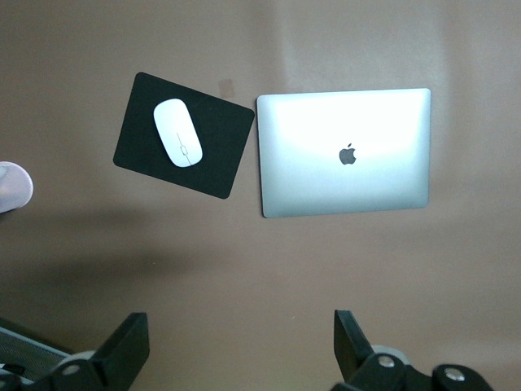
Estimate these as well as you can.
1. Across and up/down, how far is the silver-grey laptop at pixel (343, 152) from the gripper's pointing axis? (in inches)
The gripper should go 5.9 inches to the right and 4.3 inches up.
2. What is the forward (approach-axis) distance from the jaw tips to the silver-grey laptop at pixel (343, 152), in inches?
About 15.7 inches along the axis.
